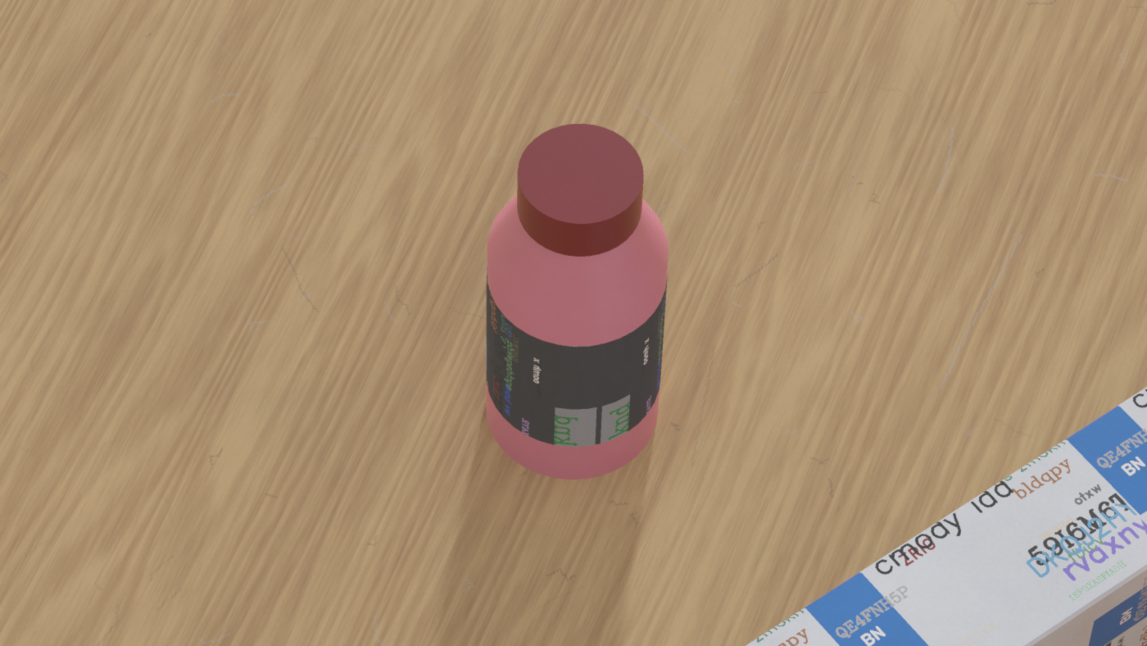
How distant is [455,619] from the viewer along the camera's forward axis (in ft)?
3.50

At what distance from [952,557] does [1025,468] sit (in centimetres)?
3.2

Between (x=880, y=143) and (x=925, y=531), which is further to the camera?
(x=880, y=143)

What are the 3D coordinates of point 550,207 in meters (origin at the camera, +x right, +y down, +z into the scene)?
(-0.006, -0.027, 1.019)

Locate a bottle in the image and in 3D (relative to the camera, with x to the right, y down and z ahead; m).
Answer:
(575, 307), at (0.000, -0.004, 1.035)

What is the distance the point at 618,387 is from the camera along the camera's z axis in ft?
3.49

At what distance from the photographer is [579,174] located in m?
1.02

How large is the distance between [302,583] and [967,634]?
169 mm

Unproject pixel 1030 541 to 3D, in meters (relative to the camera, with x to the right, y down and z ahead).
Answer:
(0.109, 0.052, 1.034)

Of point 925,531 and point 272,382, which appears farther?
point 272,382

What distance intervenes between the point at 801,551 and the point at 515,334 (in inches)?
3.74

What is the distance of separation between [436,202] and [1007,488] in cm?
18.7

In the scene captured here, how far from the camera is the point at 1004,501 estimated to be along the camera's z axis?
3.415 ft

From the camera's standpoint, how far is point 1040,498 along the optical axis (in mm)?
1041

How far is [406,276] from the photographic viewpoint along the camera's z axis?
1.13 meters

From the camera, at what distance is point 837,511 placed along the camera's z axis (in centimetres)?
108.9

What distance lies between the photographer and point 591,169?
1026 mm

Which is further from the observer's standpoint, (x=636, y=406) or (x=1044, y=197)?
(x=1044, y=197)
